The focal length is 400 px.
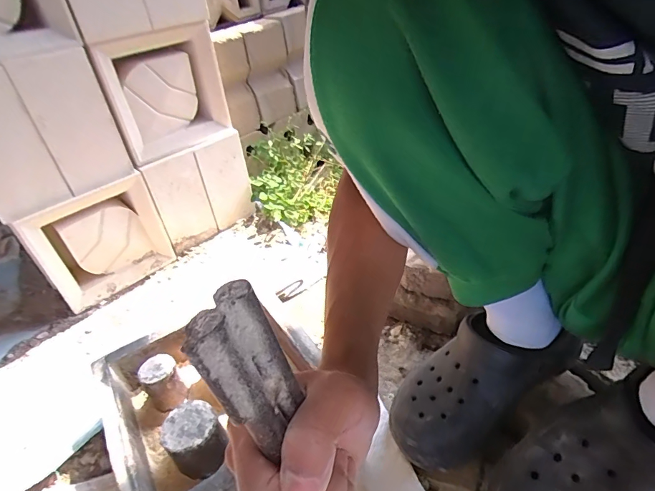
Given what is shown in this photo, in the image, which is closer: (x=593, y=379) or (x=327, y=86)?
(x=327, y=86)

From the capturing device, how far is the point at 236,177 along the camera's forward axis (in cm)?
87.4

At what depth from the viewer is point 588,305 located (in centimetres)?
35.7

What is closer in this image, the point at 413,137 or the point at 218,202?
the point at 413,137

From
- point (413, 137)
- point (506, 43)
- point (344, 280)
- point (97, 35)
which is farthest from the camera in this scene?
point (97, 35)

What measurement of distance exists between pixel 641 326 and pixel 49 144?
818 mm

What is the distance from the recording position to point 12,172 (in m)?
0.666

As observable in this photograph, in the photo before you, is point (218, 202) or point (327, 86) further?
point (218, 202)

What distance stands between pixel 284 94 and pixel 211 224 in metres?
0.357

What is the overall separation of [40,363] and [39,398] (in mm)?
79

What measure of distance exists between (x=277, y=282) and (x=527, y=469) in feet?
1.634

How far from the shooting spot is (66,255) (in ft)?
2.311

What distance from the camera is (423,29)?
6.99 inches

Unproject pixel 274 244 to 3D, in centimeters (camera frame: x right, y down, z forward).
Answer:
(-11.2, -0.2, 84.5)

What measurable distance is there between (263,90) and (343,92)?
0.756 meters

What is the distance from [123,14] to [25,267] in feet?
1.780

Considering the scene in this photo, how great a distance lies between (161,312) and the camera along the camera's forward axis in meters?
0.742

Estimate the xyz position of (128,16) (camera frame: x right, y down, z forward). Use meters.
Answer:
(-0.312, -0.360, 0.624)

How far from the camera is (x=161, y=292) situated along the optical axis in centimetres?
75.8

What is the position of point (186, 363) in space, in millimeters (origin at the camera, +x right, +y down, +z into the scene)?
(-200, 168, 566)

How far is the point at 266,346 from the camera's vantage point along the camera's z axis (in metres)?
0.168

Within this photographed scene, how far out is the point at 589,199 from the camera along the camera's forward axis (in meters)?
0.275

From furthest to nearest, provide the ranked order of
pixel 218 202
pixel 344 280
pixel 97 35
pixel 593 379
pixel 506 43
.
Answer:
pixel 218 202, pixel 97 35, pixel 593 379, pixel 344 280, pixel 506 43
